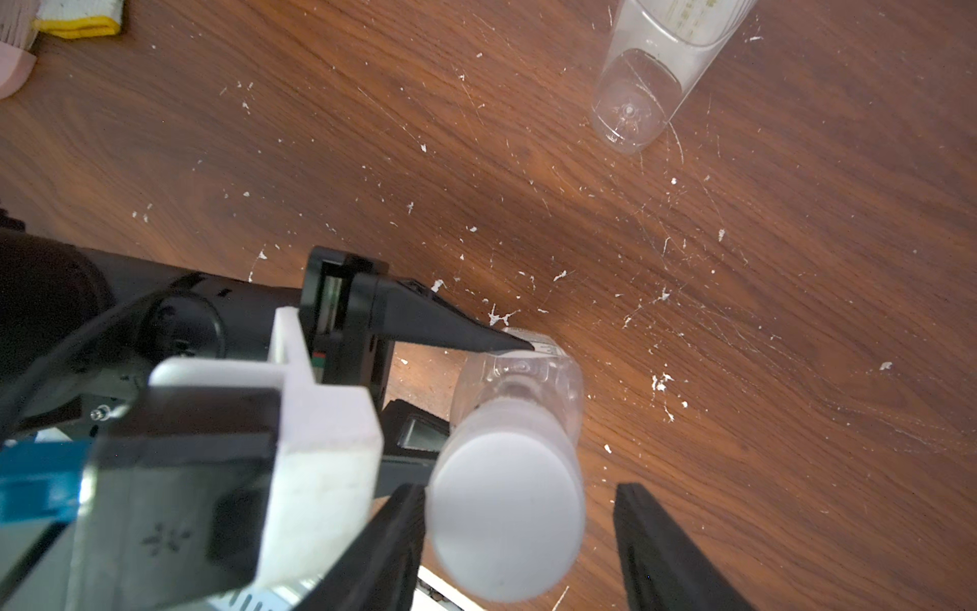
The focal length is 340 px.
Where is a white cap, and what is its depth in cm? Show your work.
Position in the image: (507, 516)
Endpoints: (427, 499), (584, 499)
Size in pixels = 584 - 427 = 157 px
Physical size ≈ 3.7 cm
Depth = focal length × physical size / size in pixels = 340 × 3.7 / 157 = 8.0 cm
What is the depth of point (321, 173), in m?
0.306
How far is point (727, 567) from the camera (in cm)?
28.3
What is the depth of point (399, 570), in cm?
7.7
